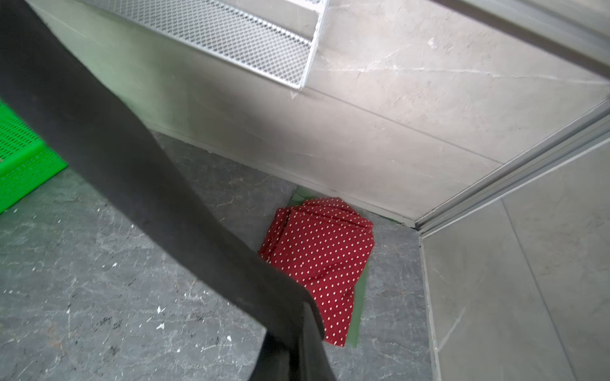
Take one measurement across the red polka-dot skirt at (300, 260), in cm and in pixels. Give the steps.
Physical size ≈ 19.5 cm
Edges: (260, 249), (359, 278)
Size in the image = √((359 − 260)² + (278 − 249)²) = 103 px
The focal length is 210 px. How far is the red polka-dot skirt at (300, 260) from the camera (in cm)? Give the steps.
Distance from the camera = focal length × physical size ÷ size in the image = 210 × 19.5 ÷ 103 = 39.8 cm
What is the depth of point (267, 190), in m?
0.52
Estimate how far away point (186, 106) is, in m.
0.49
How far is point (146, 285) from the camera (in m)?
0.37
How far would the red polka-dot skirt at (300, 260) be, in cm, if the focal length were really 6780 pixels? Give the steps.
Distance from the camera = focal length × physical size ÷ size in the image = 6780 × 19.5 ÷ 103 = 1283.6 cm
